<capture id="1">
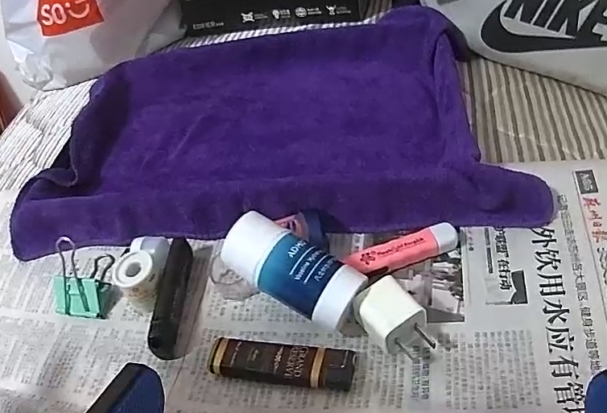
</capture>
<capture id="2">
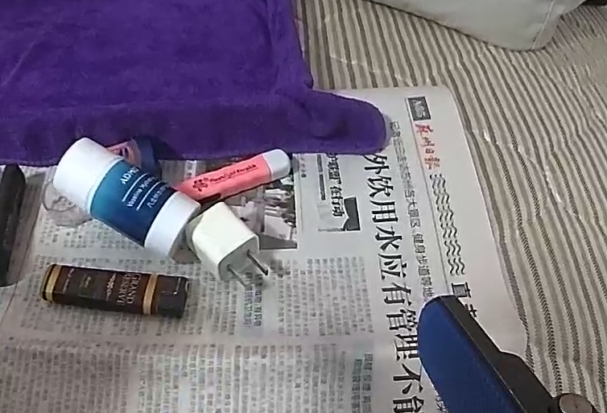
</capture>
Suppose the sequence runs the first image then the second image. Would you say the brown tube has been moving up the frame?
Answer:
yes
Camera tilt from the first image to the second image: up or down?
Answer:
down
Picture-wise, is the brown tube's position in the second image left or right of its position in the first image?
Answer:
left
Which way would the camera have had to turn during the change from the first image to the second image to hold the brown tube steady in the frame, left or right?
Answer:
left
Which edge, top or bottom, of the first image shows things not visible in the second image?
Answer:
top
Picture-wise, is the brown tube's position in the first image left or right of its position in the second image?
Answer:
right
